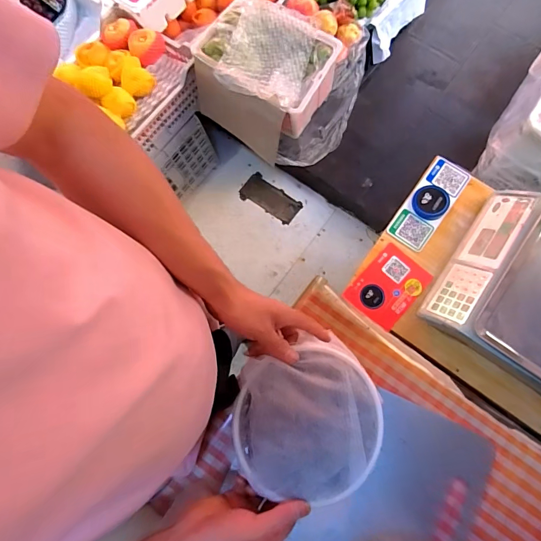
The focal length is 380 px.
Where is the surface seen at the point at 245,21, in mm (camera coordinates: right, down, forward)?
(-65, -712, 1056)

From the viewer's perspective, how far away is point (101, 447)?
28.1cm

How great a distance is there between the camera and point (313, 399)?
1.434 ft

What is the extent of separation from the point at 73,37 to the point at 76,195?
131.7 cm

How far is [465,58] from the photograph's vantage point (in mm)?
1521

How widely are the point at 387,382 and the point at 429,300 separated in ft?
0.78

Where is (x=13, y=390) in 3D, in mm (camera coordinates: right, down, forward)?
(-134, 63, 221)

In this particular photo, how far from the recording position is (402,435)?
1.812ft

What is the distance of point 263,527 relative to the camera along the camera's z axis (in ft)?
1.34

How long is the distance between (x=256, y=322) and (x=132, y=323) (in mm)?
158

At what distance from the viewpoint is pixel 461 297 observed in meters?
0.67

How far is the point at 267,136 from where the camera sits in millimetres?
1221

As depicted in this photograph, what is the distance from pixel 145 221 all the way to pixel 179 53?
100.5 centimetres

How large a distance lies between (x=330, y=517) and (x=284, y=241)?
1067mm

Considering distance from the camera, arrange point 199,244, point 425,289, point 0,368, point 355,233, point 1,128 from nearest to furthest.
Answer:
point 0,368, point 1,128, point 199,244, point 425,289, point 355,233

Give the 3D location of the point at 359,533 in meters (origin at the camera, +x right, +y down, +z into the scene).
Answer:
(0.127, 0.364, 0.530)

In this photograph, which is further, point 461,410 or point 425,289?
point 425,289

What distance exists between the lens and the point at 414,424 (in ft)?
1.80

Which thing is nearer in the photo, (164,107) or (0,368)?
(0,368)

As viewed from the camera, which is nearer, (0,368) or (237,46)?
(0,368)

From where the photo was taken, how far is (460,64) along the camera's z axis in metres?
1.52

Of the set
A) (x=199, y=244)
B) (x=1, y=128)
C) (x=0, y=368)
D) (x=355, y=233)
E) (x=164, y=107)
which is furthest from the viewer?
(x=355, y=233)

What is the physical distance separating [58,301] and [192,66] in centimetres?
110.9
